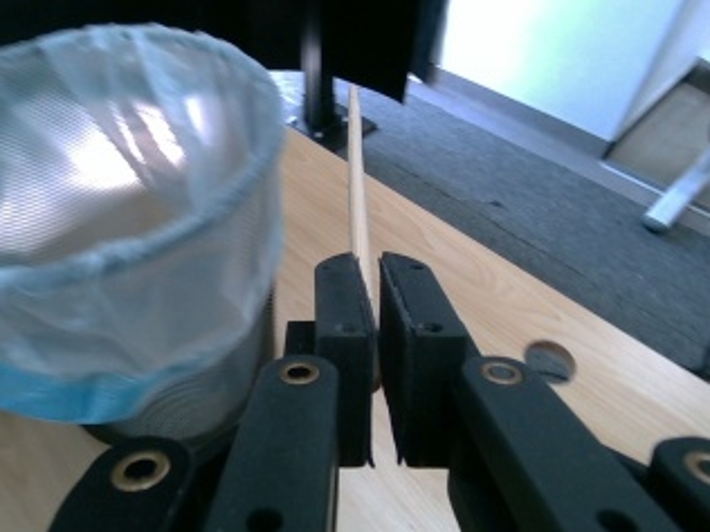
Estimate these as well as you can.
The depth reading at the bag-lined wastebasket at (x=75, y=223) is 39.1 cm.
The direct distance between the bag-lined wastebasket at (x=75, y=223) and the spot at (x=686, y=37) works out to 195.8 cm.
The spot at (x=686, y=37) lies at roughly 165.6 cm from the camera.
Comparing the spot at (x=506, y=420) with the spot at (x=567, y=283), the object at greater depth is the spot at (x=567, y=283).
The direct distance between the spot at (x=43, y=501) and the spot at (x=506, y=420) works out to 44.9 cm.
